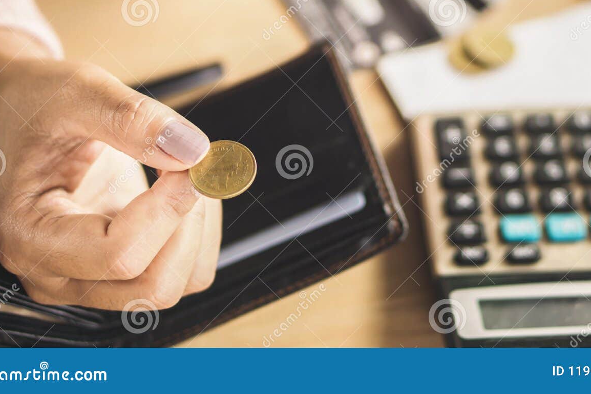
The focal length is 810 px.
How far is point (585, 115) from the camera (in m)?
0.305
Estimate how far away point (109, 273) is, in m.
0.249
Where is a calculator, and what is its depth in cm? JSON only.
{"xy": [562, 227], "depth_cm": 28.8}
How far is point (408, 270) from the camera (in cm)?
28.9
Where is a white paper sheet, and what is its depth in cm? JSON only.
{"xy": [588, 77], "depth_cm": 33.9}
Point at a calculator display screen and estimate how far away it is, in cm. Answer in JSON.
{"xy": [586, 311], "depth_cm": 27.8}
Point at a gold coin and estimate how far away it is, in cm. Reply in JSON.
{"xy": [225, 170], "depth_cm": 24.6}
